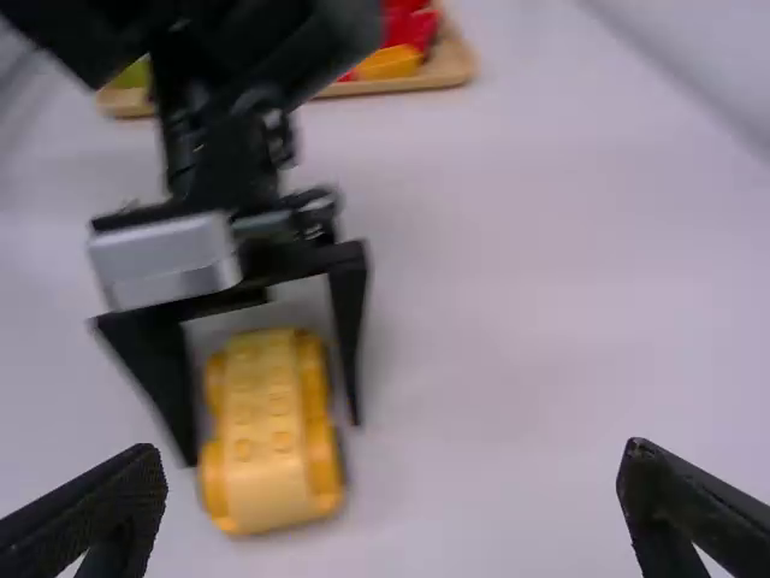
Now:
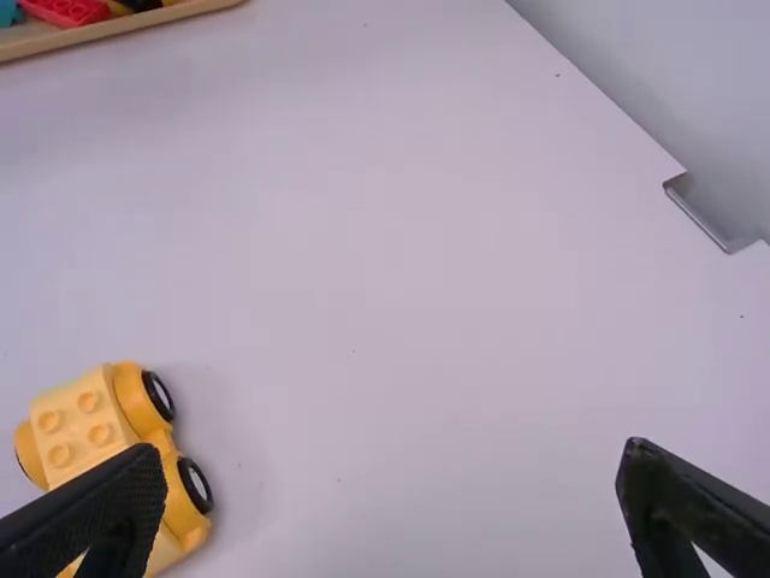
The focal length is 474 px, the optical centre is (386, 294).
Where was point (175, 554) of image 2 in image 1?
[311, 508]
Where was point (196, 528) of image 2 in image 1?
[332, 493]
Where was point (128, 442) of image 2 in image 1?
[295, 390]
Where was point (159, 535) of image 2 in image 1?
[302, 481]
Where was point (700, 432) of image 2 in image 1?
out of view
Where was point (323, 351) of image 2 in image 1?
[478, 374]
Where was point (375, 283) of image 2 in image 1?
[542, 327]
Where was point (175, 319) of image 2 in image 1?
hidden
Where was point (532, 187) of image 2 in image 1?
[725, 276]
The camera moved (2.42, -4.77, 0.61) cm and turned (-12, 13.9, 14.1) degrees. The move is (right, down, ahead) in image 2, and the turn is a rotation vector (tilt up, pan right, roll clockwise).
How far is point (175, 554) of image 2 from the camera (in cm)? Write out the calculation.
Match in image 1: (311, 508)
Lens distortion: small
Corrected for the turn = (311, 508) rotated by (12, -13.9, -14.1) degrees = (240, 431)
Disparity in y = 431 - 554 = -123 px
Pixels from centre = 431 - 294 = 137 px
Depth = (focal length * move down - pixels from centre * move ahead) / disparity = (474 * (-4.77) - 137 * 0.61) / (-123) = (-2260.98 - 83.57) / (-123) = -2344.55 / (-123) = 19.1 cm
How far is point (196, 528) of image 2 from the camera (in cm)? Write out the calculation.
Match in image 1: (332, 493)
Lens distortion: small
Corrected for the turn = (332, 493) rotated by (12, -13.9, -14.1) degrees = (257, 412)
Disparity in y = 412 - 528 = -116 px
Pixels from centre = 412 - 294 = 118 px
Depth = (focal length * move down - pixels from centre * move ahead) / disparity = (474 * (-4.77) - 118 * 0.61) / (-116) = (-2260.98 - 71.98) / (-116) = -2332.96 / (-116) = 20.1 cm
